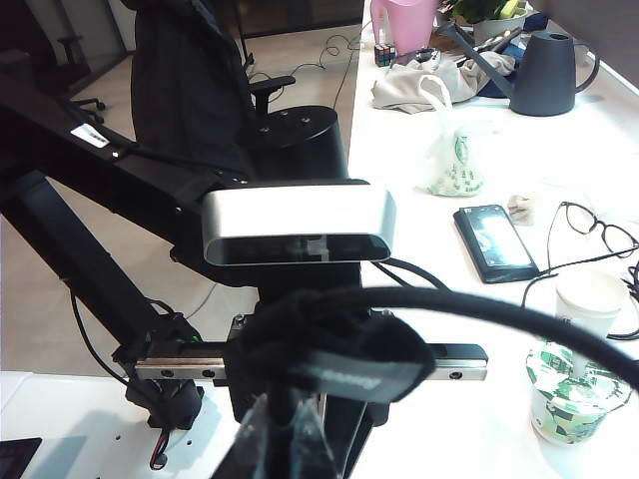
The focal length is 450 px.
What's the camera depth reading for point (x=459, y=401)? Roughly is fine.
53 cm

How much distance lies between point (x=49, y=423) and point (x=59, y=297), point to point? Roughly is fine.
164 cm

If I'm looking through this camera, how far away is point (x=49, y=423)? Roughly is fine.
58 cm

Point (x=146, y=368) closer than point (x=512, y=85)?
Yes

Is the separation between point (x=159, y=400) and the camera under 79 cm?
Yes

Depth to point (x=480, y=122), please. Roughly is fine.
80 cm

What is the distance between the camera and point (x=59, y=297)? Roughly is fine.
200 cm

